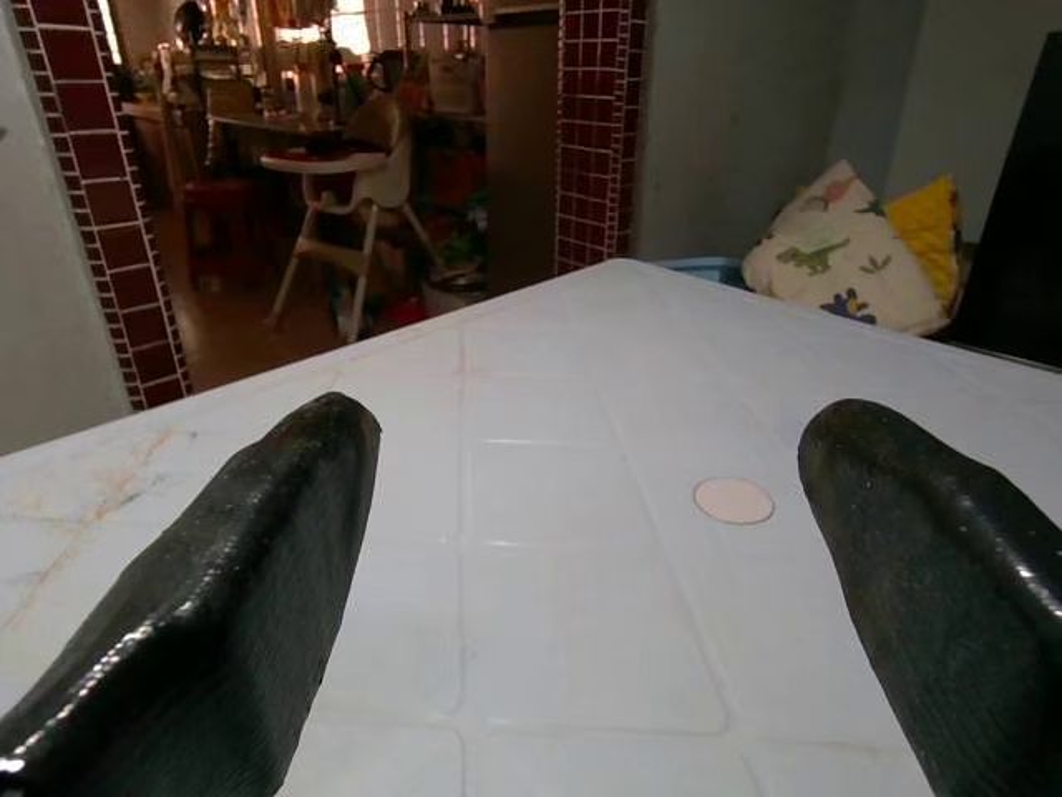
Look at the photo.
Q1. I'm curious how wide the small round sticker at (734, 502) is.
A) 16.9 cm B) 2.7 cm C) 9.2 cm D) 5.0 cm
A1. D

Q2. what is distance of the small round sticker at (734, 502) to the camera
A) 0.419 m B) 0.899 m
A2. A

